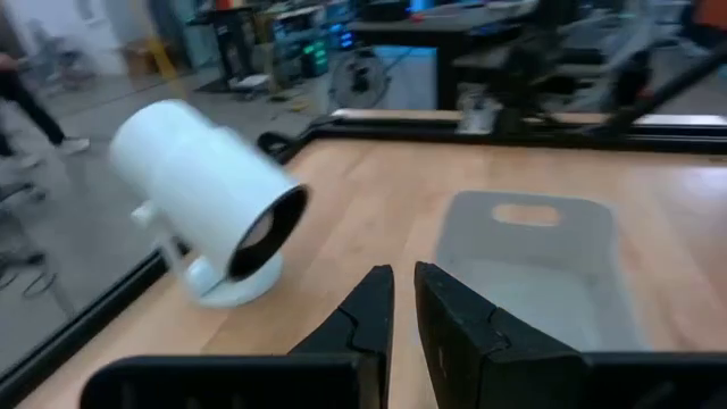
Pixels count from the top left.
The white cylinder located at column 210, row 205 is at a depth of 0.30 metres.
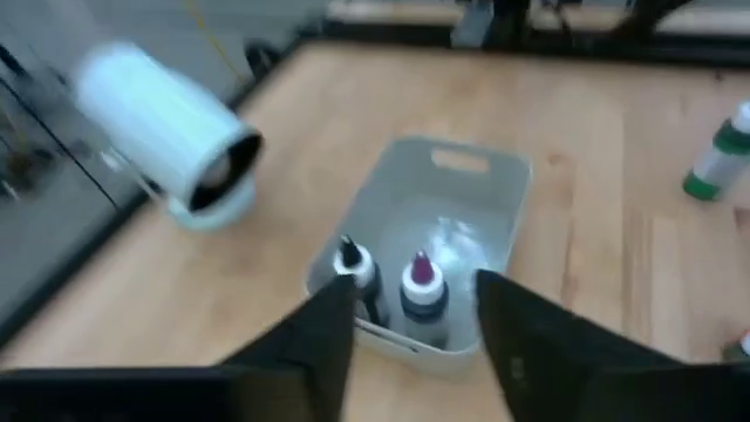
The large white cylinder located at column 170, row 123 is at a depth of 0.34 metres.
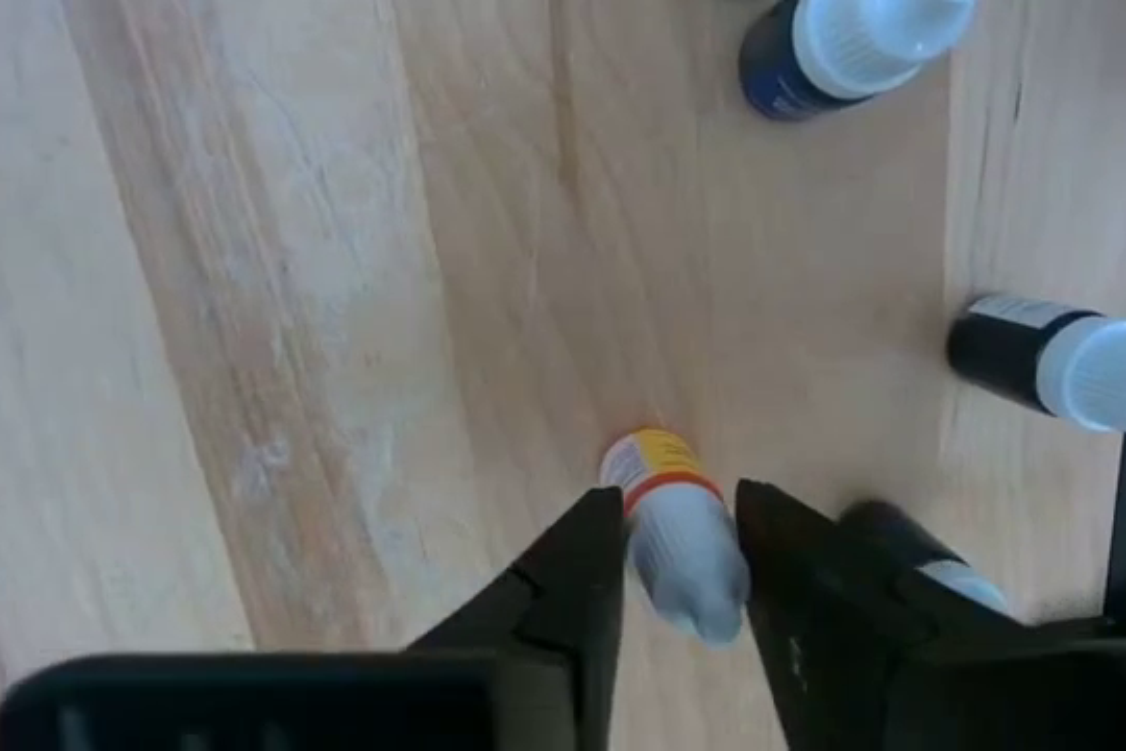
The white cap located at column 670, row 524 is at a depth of 0.09 metres.
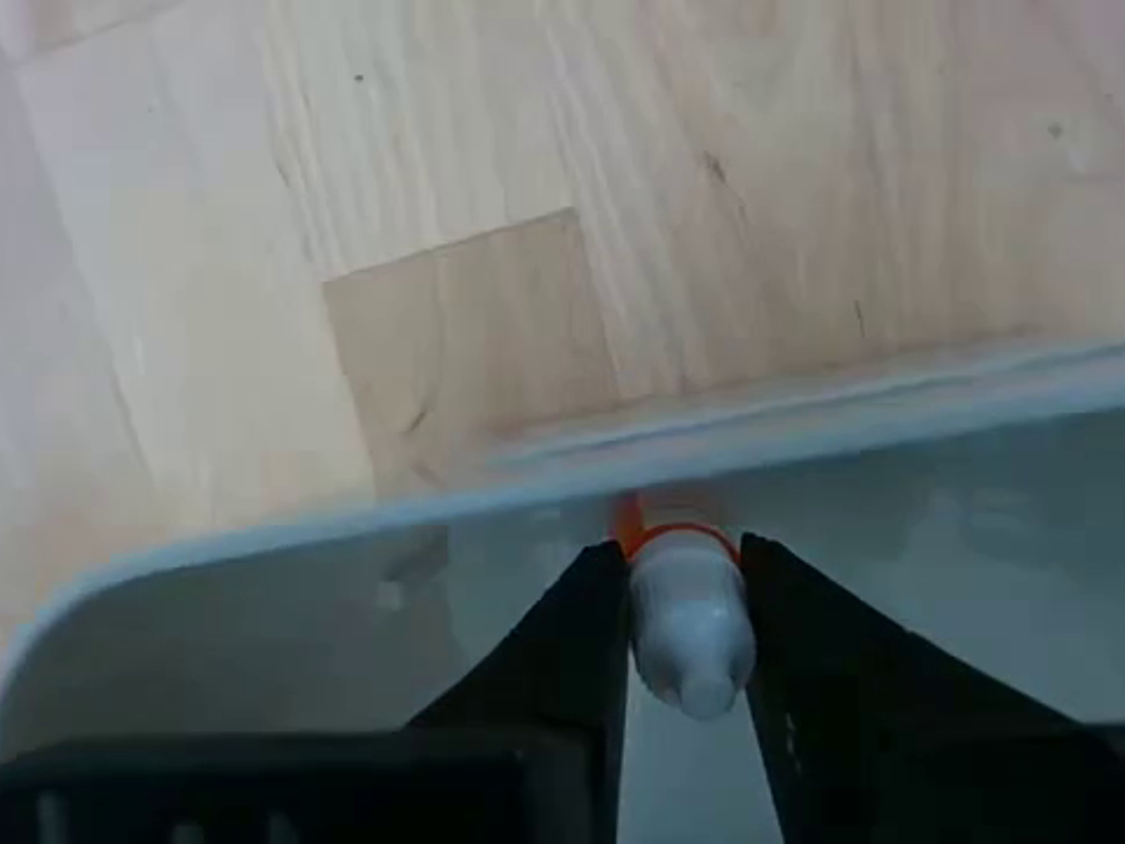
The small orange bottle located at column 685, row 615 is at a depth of 0.08 metres.
